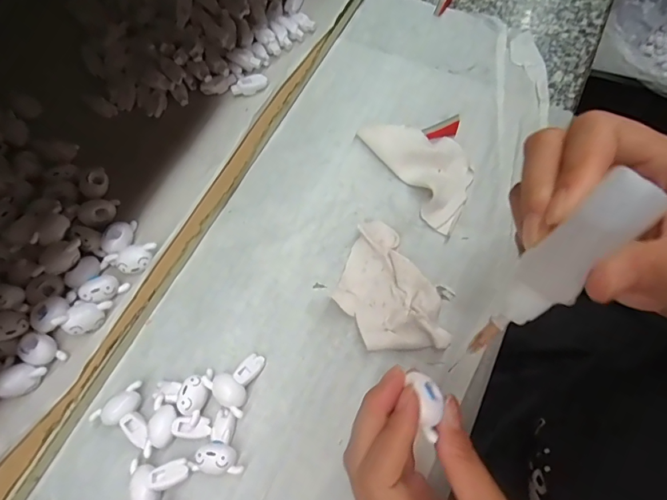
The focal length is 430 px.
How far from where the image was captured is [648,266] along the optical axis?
14.2cm

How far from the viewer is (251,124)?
32.8 cm

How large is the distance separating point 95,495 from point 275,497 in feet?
0.36

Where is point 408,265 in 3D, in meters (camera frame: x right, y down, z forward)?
(0.051, 0.010, 0.291)

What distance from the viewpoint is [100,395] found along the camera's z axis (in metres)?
0.28

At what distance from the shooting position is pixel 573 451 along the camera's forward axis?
0.27 meters

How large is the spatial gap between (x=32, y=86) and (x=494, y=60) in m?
0.39

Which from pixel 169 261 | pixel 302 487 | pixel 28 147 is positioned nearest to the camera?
pixel 302 487

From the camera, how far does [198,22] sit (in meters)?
0.35

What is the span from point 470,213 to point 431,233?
0.03 metres

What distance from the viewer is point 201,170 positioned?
1.055 ft

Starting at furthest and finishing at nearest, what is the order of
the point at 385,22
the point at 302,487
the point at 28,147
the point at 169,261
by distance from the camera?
the point at 385,22 → the point at 28,147 → the point at 169,261 → the point at 302,487

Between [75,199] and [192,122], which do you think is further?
[192,122]

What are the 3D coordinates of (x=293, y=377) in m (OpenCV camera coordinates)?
(-0.026, 0.082, 0.275)

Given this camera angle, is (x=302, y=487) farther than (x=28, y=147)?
No

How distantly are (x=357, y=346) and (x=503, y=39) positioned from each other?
30.1 cm

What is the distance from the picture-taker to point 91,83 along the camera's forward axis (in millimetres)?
351

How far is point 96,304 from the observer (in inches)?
10.83

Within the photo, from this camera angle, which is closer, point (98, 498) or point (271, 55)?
point (98, 498)

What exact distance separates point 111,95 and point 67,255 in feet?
0.48

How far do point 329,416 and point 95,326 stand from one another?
0.16m

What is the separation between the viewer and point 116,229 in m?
0.29

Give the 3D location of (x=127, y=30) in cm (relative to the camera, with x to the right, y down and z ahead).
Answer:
(-17.5, -18.7, 36.3)
